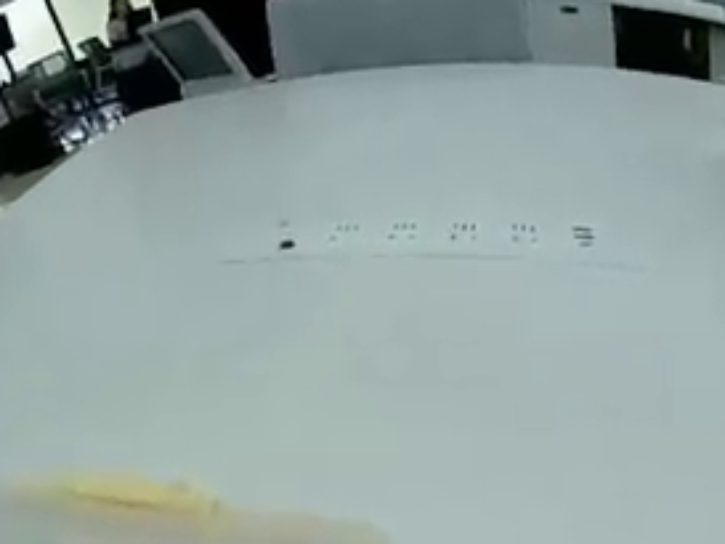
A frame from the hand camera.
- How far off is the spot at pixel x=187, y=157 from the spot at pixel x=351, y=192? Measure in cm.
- Straight line: 28.2 cm.
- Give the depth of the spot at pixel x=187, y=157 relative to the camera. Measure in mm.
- Roughly 649 mm.
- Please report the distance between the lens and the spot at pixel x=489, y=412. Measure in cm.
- It's about 24.2 cm away.
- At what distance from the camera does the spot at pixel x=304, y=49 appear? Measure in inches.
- Looks like 38.1 in.
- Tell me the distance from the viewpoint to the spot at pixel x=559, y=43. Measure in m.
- Approximately 2.278 m.
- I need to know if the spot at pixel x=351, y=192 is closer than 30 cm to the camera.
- No.
